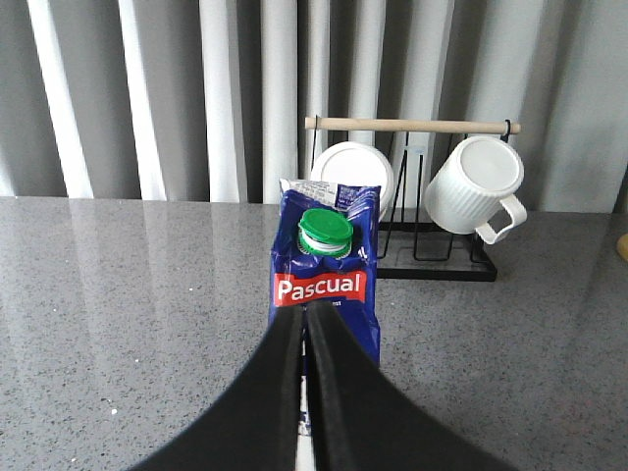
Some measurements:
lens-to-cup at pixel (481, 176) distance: 50.6 centimetres.
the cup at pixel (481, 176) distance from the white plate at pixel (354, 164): 13.4 centimetres.
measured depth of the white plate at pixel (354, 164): 50.0 centimetres.
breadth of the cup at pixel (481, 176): 10.1 centimetres.
